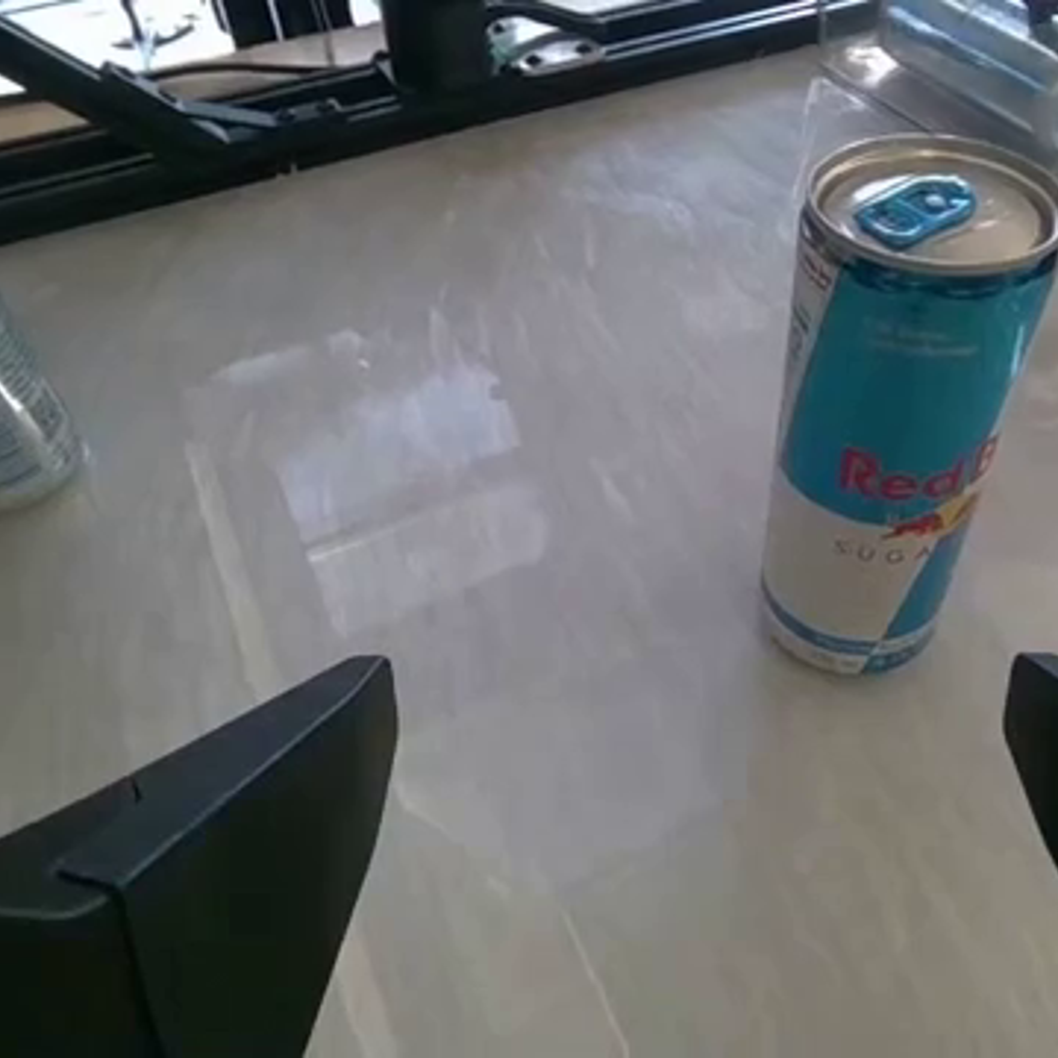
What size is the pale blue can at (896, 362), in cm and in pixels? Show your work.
Physical size ≈ 13.8 cm
Opposite edges: (820, 666), (953, 135)
Size in pixels = √((953 - 820)² + (666 - 135)²) = 547 px
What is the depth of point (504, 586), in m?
0.301
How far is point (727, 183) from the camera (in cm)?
47.0
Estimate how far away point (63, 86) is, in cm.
41.8
